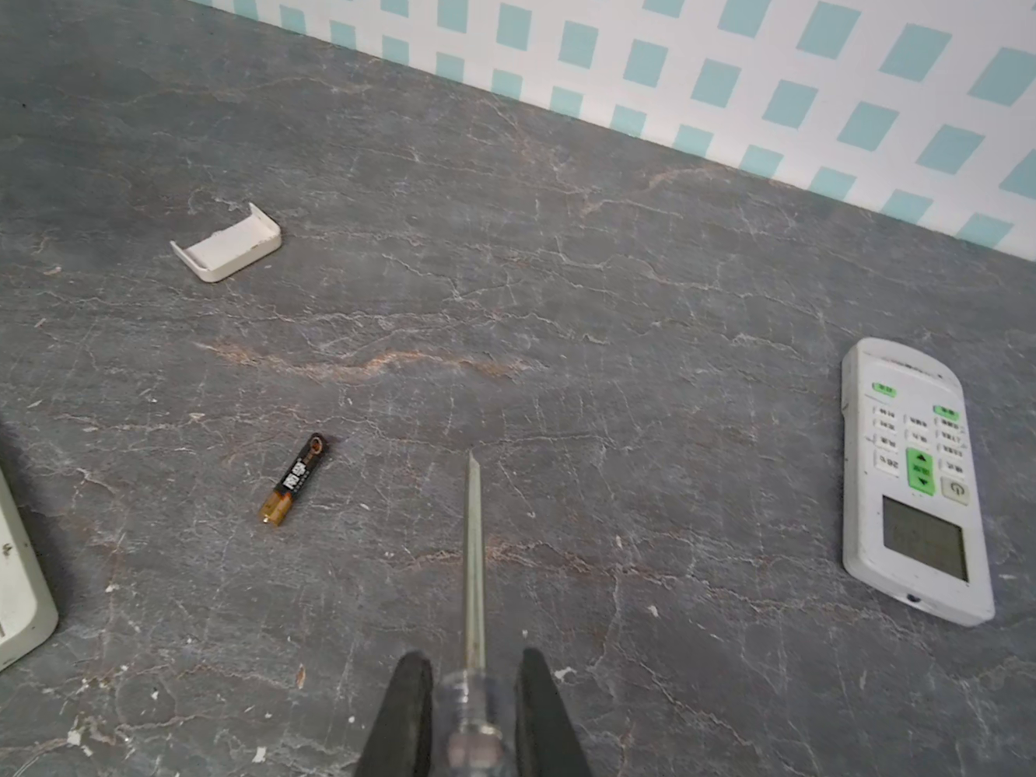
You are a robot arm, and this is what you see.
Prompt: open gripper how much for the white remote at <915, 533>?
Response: 67 mm

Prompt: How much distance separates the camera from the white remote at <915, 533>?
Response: 238 mm

